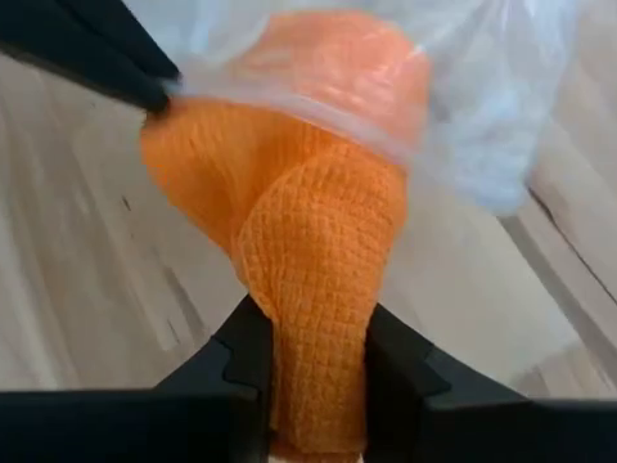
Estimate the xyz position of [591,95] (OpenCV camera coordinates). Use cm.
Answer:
(11.3, -5.5, 17.6)

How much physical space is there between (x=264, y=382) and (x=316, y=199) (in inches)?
1.44

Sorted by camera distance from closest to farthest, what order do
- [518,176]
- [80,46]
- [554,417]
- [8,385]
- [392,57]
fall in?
1. [554,417]
2. [80,46]
3. [392,57]
4. [8,385]
5. [518,176]

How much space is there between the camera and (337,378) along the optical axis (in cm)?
7.7

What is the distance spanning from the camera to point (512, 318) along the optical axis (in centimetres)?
15.4

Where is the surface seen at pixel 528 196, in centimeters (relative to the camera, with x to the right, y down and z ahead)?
(8.3, -1.3, 16.5)

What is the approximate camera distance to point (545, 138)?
0.562ft

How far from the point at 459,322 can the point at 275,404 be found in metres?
0.096

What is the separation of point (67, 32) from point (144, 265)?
0.319ft

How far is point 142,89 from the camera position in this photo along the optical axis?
83 mm

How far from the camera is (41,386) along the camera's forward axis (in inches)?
5.55

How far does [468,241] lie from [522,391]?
5.4 cm

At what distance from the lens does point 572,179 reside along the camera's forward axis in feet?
0.549

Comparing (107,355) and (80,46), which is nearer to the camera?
(80,46)

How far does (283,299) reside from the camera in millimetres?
80

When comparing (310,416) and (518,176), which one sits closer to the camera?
(310,416)

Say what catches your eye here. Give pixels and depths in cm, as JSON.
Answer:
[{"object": "orange bandage", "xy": [309, 243], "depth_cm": 8.0}]

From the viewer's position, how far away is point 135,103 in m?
0.087
